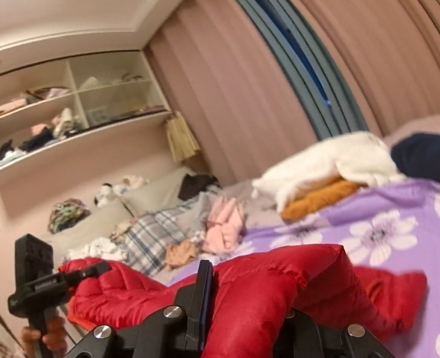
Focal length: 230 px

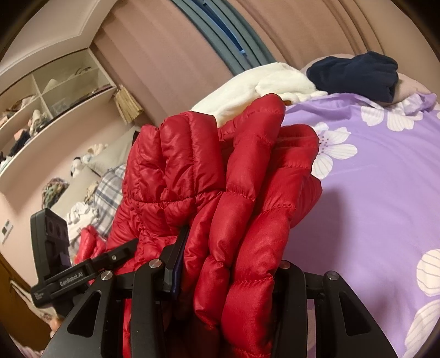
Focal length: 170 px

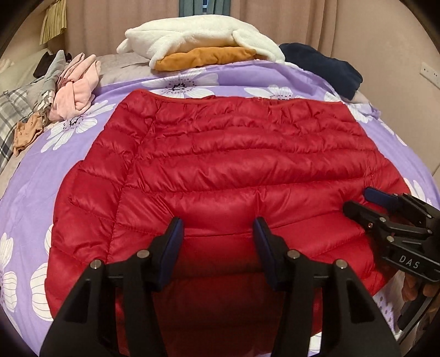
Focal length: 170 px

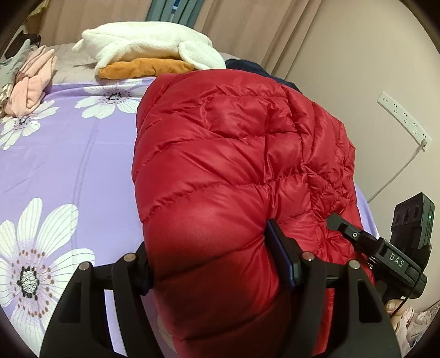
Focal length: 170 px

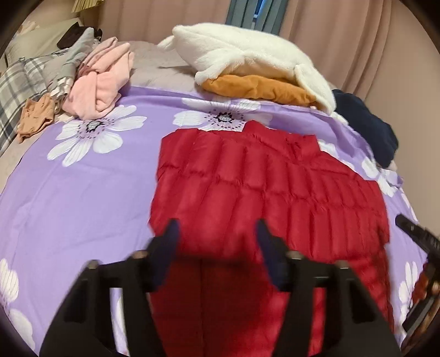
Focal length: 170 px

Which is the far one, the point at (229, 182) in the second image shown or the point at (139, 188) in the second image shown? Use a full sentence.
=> Between the point at (229, 182) in the second image shown and the point at (139, 188) in the second image shown, the object deeper in the scene is the point at (139, 188) in the second image shown.
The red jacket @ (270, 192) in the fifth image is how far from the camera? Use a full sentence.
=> Measured from the camera, the red jacket @ (270, 192) in the fifth image is 198 mm away.
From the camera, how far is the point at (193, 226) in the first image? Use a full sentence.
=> The estimated depth of the point at (193, 226) in the first image from the camera is 1057 mm.
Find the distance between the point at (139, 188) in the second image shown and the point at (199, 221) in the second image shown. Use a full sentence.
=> A string stretched from the point at (139, 188) in the second image shown to the point at (199, 221) in the second image shown would measure 58 mm.
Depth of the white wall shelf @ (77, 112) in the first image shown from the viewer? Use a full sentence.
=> The distance from the camera to the white wall shelf @ (77, 112) in the first image shown is 1466 mm.
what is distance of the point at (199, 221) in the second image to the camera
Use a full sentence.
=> Along the camera's viewing axis, the point at (199, 221) in the second image is 92 mm out.
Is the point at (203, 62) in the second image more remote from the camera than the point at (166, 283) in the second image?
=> Yes
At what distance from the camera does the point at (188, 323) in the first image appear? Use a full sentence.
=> The estimated depth of the point at (188, 323) in the first image from the camera is 70 mm.
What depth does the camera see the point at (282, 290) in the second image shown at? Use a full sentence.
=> The distance from the camera to the point at (282, 290) in the second image shown is 65 mm.
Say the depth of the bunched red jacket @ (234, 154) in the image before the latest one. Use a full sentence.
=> The distance from the camera to the bunched red jacket @ (234, 154) in the image before the latest one comes out to 102 mm.
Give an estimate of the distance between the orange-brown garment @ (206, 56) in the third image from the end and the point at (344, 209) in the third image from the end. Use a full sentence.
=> The Euclidean distance from the orange-brown garment @ (206, 56) in the third image from the end to the point at (344, 209) in the third image from the end measures 492 mm.
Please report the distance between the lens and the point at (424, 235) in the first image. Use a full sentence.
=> Relative to the camera, the point at (424, 235) in the first image sits at a depth of 369 mm.
